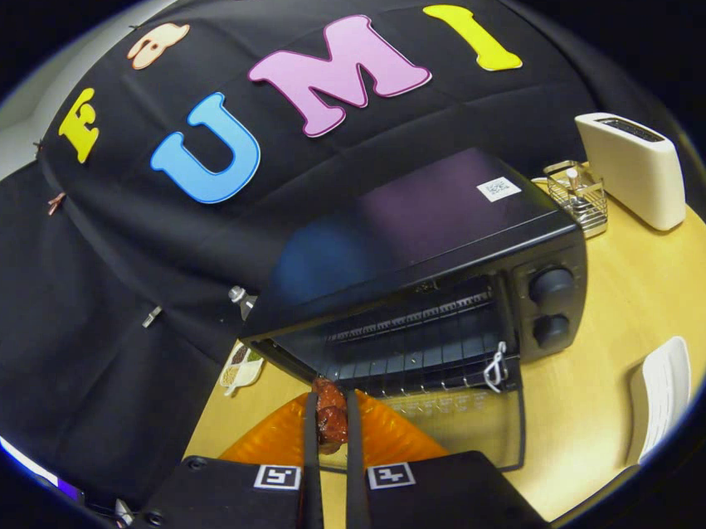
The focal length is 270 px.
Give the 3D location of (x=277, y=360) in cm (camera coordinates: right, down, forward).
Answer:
(-8.5, 12.5, 28.5)

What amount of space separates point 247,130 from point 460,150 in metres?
0.532

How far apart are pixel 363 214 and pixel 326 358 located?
8.81 inches

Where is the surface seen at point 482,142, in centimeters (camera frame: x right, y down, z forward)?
(32.6, -35.2, 55.6)

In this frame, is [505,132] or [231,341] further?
[231,341]

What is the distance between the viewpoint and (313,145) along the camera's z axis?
1.994 ft

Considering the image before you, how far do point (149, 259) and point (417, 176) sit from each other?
38.75 inches

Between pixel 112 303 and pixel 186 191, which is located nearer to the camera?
pixel 186 191

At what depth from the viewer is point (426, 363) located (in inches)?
11.33

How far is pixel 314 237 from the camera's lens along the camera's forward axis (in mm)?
361

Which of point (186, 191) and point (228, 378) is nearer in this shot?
point (228, 378)

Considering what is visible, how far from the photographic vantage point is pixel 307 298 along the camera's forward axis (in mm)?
245

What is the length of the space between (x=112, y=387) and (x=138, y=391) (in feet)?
0.406

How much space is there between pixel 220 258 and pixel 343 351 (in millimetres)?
619

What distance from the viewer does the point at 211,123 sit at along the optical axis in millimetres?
557

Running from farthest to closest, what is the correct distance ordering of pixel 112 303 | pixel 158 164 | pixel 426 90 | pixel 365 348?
pixel 112 303 → pixel 158 164 → pixel 426 90 → pixel 365 348

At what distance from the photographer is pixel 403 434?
79 mm

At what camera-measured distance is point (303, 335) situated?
1.080 feet

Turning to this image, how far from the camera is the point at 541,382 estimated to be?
0.699 ft

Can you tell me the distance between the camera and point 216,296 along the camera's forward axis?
870 millimetres

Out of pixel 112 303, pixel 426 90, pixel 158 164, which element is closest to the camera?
pixel 426 90

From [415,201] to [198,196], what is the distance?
2.242 ft

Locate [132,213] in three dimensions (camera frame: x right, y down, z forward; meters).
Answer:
(-0.764, -0.229, 0.709)
